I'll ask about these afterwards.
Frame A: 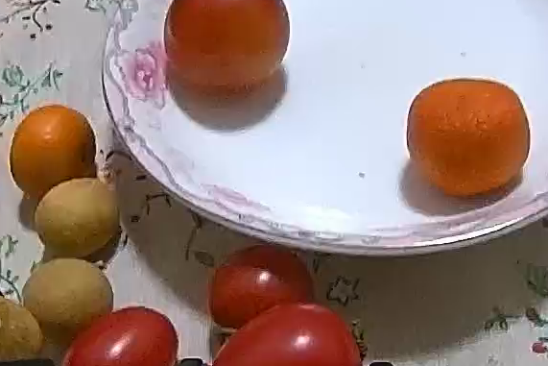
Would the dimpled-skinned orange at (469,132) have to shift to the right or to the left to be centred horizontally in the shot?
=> Left
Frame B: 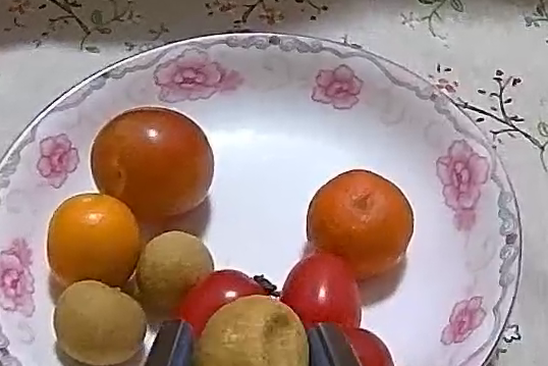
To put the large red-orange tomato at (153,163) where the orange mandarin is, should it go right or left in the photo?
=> Right
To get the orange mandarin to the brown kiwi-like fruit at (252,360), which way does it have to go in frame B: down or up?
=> Down
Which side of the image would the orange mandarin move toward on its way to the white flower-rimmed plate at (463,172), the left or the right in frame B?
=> Right
